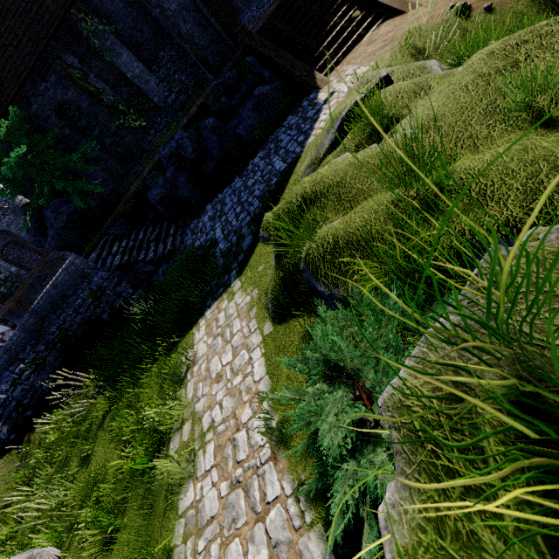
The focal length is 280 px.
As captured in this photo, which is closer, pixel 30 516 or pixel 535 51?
pixel 535 51

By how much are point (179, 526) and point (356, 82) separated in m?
9.35

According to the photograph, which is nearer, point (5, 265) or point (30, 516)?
point (30, 516)

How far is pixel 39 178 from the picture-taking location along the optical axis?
42.4 feet

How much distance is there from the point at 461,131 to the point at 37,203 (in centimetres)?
1723

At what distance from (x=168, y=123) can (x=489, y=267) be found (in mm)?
18697

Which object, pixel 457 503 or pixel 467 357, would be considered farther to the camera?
pixel 467 357

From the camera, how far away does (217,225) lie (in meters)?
9.23

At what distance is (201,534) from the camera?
3.39 metres

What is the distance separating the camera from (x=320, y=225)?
4012mm

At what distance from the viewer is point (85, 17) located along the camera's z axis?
12.9m

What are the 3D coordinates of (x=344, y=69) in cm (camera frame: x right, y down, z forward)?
(203, -654, 870)

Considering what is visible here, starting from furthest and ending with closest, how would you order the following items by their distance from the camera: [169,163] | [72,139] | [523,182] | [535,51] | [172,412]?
[72,139]
[169,163]
[172,412]
[535,51]
[523,182]

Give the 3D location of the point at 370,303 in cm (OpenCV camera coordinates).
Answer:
(96, 25, 293)

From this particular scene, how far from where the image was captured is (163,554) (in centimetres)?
363

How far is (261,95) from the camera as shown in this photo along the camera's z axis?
10.1 meters

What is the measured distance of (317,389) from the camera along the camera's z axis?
2.61m

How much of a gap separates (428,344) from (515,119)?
3470 mm

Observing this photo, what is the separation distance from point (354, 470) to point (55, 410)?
12.1 m

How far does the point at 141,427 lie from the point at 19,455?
8.11 metres

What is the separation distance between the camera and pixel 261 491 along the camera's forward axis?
314cm

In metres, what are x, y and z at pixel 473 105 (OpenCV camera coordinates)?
(2.33, -2.09, 3.36)

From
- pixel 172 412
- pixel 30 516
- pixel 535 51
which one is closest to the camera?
pixel 535 51
